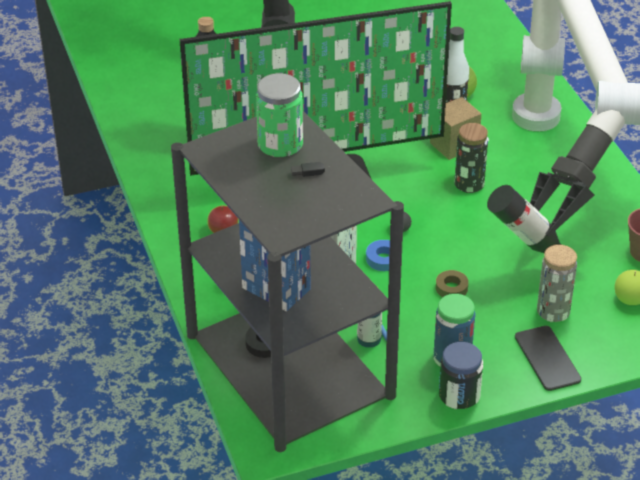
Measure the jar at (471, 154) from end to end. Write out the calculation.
Physical span ≈ 14.5 cm
Edges: (469, 192), (473, 123)
Span in the image = √((473 - 469)² + (192 - 123)²) = 69 px
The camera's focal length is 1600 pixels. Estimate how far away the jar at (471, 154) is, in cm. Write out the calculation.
Depth = focal length · physical span / span in the image = 1600 · 14.5 / 69 = 336.2 cm
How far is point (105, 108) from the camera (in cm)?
345.7
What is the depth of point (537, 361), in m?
2.882
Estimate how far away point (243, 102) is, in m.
3.060
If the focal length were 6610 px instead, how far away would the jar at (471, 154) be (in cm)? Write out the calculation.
Depth = focal length · physical span / span in the image = 6610 · 14.5 / 69 = 1389.1 cm
